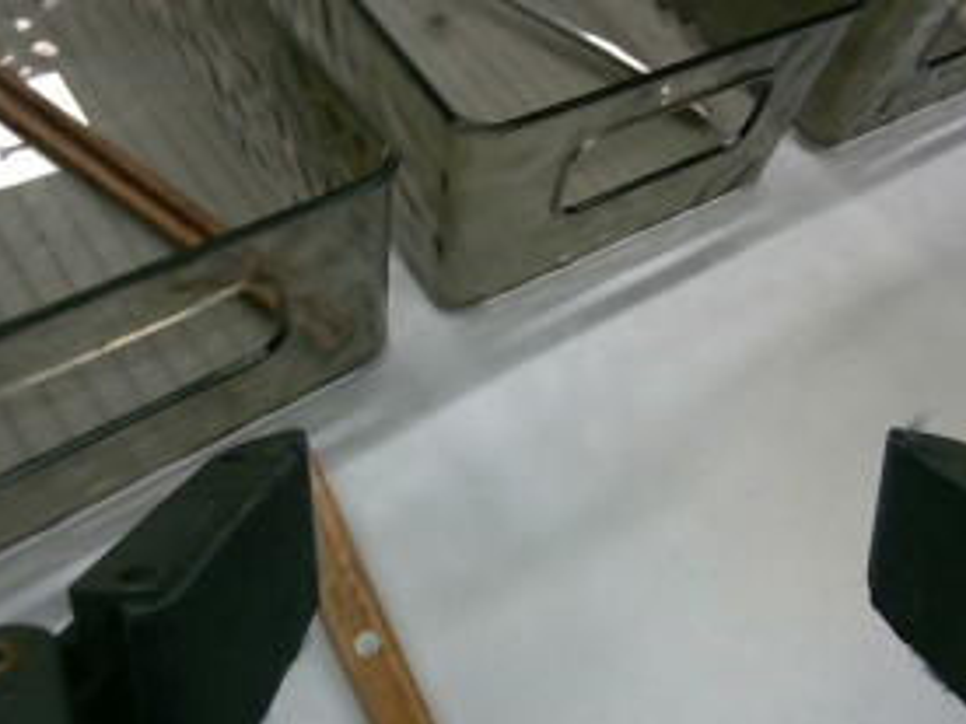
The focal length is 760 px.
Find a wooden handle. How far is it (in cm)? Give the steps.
Position in the image: (376, 676)
Endpoints: (332, 645), (383, 623)
Span in pixels = sqrt((383 - 332)^2 + (645 - 623)^2) = 56 px
Actual span: about 1.3 cm
Distance from the camera = focal length * actual span / span in pixels = 760 * 1.3 / 56 = 17.6 cm
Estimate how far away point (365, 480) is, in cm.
21.5
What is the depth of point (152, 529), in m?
0.073
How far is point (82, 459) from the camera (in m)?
0.177
